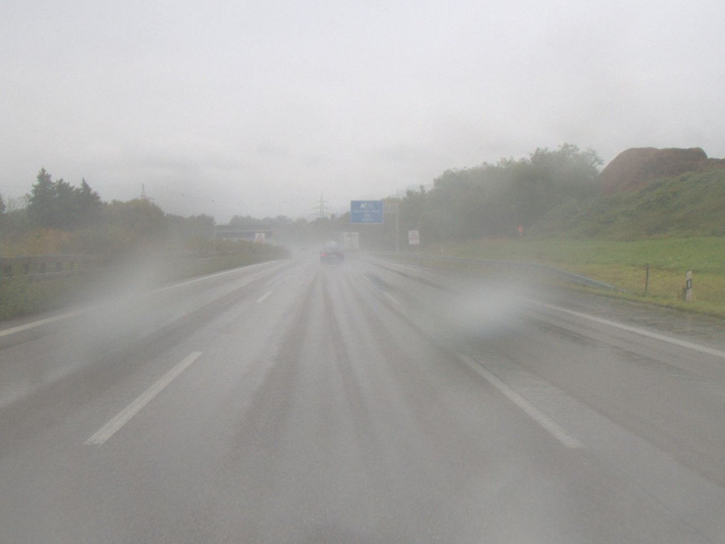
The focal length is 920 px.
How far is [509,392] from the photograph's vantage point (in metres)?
9.73

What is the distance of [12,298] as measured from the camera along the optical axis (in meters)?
18.6

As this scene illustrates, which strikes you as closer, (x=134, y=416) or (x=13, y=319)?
(x=134, y=416)

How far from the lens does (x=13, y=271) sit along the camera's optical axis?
68.5 feet

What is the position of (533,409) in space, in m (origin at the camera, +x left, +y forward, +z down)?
(-1.63, 8.81, 1.25)

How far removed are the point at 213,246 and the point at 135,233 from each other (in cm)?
2721

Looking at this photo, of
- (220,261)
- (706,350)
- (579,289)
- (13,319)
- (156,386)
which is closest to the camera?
(156,386)

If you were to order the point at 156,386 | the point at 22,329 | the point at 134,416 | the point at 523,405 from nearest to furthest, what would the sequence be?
the point at 134,416 → the point at 523,405 → the point at 156,386 → the point at 22,329

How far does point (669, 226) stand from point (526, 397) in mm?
74255

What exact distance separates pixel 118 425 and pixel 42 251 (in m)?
17.2

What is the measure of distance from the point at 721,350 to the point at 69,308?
1441 centimetres

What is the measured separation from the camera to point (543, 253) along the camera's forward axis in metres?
61.8

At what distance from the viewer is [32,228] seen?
2322 centimetres

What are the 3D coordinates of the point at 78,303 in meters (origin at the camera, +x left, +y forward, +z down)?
(7.15, 22.99, 0.74)

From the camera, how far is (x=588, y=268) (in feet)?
146

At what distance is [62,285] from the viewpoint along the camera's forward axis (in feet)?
71.9

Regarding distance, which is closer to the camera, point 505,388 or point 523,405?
point 523,405

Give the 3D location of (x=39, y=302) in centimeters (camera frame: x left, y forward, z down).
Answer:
(700, 1977, 63)

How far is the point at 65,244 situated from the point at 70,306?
23.0ft

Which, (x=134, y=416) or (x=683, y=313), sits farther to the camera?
(x=683, y=313)

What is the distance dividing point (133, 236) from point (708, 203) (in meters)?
57.8

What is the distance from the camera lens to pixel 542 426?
7.91 meters

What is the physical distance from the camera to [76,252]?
28.8m
